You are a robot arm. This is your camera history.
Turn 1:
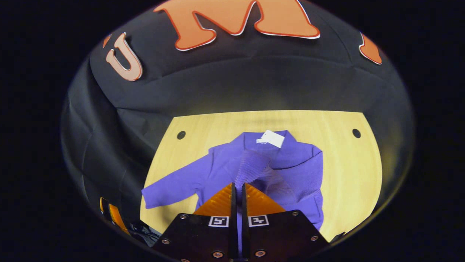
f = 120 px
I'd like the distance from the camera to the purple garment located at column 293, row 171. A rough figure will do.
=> 33 centimeters.
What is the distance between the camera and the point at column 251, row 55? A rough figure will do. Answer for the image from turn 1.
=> 26 centimeters.
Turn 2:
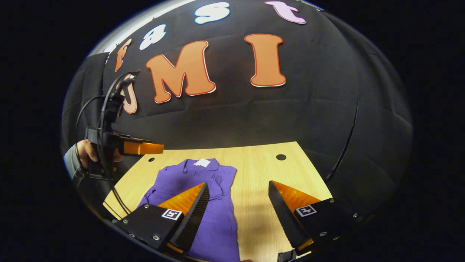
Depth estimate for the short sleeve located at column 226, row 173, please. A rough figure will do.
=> 52 centimeters.
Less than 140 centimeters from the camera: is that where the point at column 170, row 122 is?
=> Yes.
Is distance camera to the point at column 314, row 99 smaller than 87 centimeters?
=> Yes.
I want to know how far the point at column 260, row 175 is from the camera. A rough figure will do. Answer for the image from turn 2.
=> 49 centimeters.
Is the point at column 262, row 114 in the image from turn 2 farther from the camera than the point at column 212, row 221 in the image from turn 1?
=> Yes.
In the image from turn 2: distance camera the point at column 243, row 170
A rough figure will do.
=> 54 centimeters.
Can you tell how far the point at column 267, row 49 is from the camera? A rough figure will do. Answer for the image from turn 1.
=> 23 centimeters.
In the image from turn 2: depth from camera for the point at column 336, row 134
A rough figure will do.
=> 55 centimeters.
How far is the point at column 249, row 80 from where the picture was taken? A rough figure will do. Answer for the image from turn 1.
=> 36 centimeters.
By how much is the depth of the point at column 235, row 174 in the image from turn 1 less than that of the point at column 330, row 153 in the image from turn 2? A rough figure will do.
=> 24 centimeters.
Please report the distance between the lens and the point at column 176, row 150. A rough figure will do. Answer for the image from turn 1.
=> 53 centimeters.
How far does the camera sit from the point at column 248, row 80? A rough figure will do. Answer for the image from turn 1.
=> 36 centimeters.
